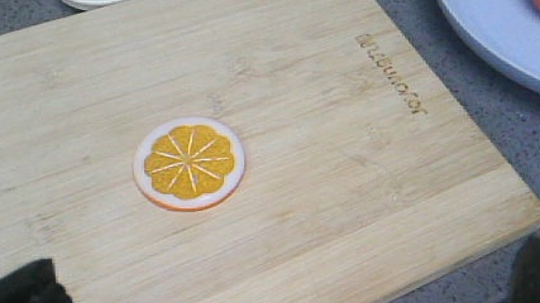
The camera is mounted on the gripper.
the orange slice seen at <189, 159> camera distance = 322 mm
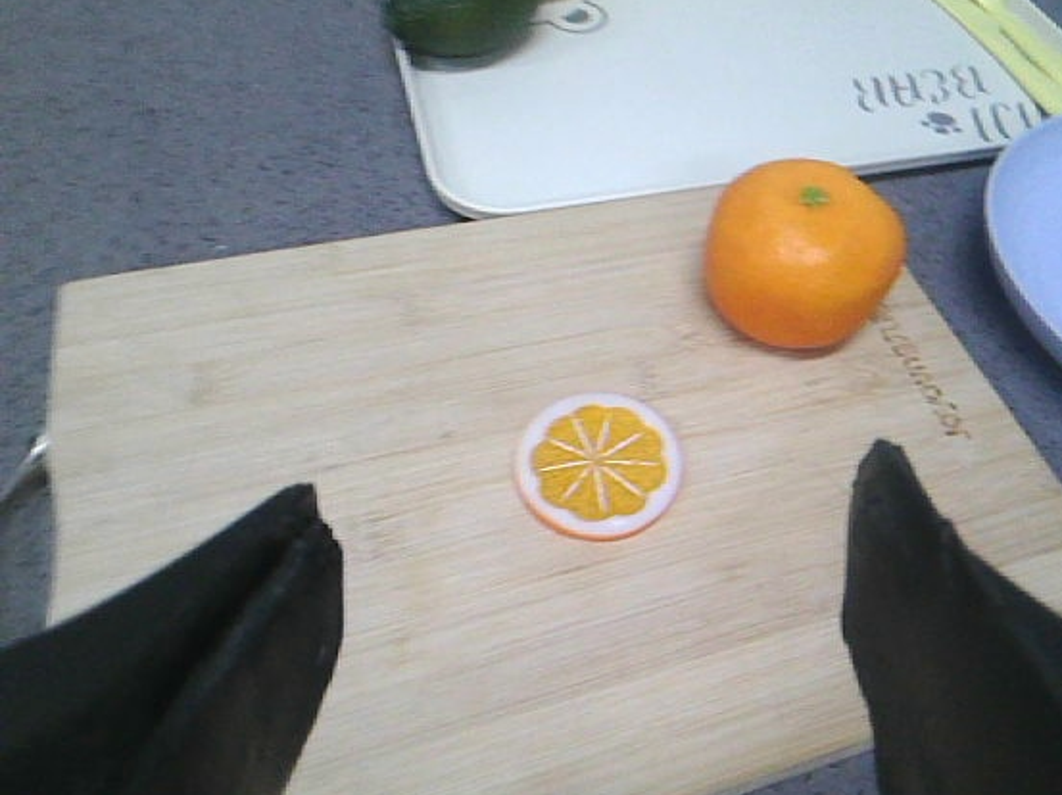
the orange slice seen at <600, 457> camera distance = 320 mm
